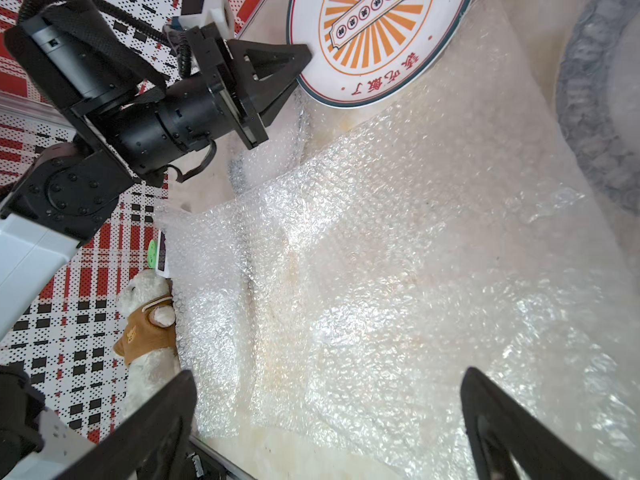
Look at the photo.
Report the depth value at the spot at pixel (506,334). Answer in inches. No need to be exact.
about 7 inches
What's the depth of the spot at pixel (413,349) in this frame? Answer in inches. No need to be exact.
about 9 inches
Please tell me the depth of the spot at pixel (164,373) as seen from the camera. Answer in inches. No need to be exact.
about 23 inches
